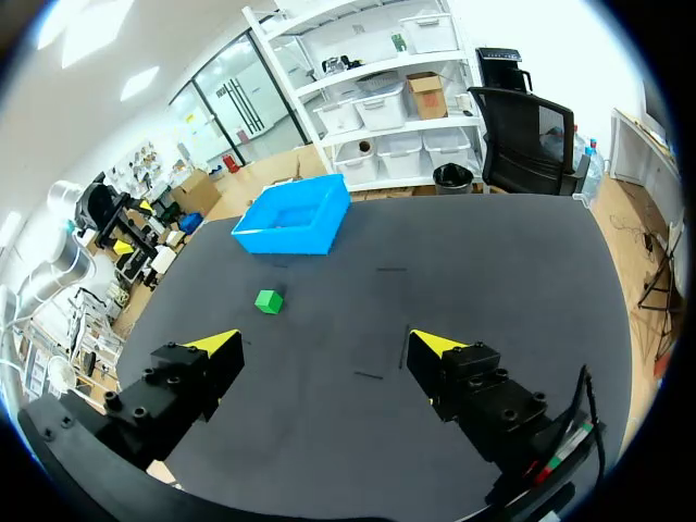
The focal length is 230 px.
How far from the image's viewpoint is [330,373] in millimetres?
266

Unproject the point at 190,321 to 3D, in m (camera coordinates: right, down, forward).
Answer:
(-0.329, 0.154, 0.436)

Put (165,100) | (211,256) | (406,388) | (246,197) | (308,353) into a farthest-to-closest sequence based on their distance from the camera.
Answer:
(165,100) > (246,197) > (211,256) > (308,353) > (406,388)

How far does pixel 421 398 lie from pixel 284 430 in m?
0.175

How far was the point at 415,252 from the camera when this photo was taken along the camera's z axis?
0.344 metres

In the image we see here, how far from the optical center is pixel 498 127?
665 millimetres

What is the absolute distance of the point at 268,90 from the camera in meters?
2.811

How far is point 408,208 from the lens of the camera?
0.419m

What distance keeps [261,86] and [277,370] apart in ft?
12.687

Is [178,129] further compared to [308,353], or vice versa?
[178,129]

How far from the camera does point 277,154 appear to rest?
3.310m

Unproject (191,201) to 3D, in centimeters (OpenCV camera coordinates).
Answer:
(-208.7, -76.4, 283.5)

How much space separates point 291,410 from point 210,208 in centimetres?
347.6

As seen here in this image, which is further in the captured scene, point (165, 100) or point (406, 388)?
point (165, 100)

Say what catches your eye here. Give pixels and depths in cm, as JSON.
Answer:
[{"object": "green cube", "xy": [269, 301], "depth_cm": 35.2}, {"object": "blue box", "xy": [295, 228], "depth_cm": 38.5}]

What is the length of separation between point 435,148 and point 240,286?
1.338m

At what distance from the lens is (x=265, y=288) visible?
16.48 inches

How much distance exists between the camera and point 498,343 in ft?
0.669
